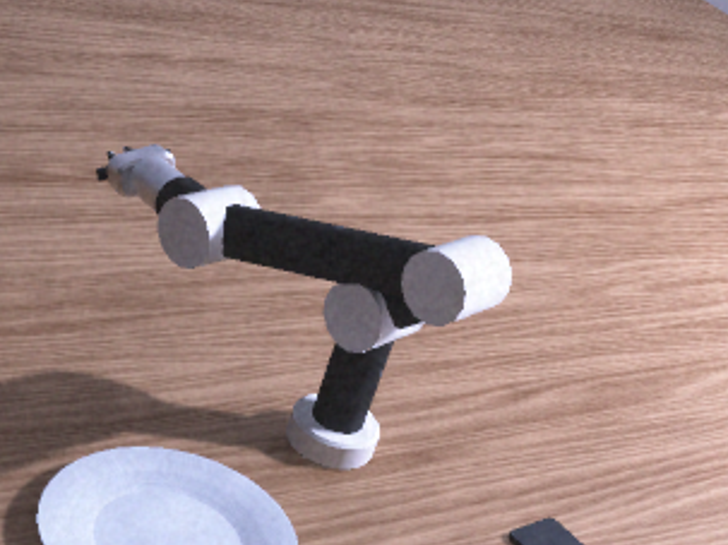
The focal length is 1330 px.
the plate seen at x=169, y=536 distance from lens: 1.2 m
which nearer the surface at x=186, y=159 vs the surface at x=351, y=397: the surface at x=351, y=397
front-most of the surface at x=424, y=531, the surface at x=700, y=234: the surface at x=424, y=531
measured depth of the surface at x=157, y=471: 1.3 m
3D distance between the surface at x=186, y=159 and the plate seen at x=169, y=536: 0.8 m
